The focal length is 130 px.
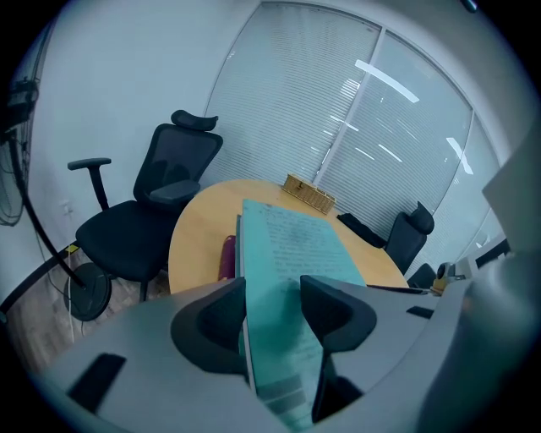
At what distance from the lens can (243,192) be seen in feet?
1.587

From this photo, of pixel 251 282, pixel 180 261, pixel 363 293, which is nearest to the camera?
pixel 363 293

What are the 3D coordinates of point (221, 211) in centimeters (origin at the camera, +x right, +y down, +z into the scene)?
(-13.5, -0.9, 32.6)

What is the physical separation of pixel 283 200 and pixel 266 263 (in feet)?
1.611

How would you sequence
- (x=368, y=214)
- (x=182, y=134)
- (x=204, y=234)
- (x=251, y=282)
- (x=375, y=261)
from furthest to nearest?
(x=368, y=214) > (x=182, y=134) > (x=375, y=261) > (x=204, y=234) > (x=251, y=282)

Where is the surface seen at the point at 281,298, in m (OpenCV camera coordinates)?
(0.009, 0.070, 0.095)

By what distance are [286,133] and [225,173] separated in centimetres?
57.4

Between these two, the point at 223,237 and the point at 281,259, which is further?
the point at 223,237

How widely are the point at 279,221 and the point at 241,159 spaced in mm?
922

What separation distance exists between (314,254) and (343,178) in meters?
0.848

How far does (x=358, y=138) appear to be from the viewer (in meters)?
0.653

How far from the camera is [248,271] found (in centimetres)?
9.9

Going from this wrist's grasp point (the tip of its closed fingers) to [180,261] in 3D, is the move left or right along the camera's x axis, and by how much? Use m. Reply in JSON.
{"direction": "left", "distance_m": 0.155}

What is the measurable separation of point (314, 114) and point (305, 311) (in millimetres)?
965

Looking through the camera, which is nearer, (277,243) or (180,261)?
(277,243)

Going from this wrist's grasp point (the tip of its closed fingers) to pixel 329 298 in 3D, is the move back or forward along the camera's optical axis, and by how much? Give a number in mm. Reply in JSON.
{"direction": "back", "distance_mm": 49}

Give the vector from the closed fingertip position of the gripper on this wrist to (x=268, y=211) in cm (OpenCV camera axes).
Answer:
(-1.2, -5.8, 3.4)

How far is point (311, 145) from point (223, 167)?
69.8cm

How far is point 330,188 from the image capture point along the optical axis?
2.744ft

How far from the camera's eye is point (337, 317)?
0.052 meters

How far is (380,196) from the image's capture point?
2.456ft

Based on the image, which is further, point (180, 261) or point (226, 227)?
point (226, 227)

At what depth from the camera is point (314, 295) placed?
7.4 centimetres

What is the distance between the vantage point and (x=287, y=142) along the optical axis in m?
0.791

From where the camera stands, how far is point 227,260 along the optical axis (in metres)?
0.174

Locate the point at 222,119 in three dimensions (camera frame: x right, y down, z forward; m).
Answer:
(-0.380, -0.745, 0.818)

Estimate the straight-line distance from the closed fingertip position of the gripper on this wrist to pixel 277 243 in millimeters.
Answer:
29
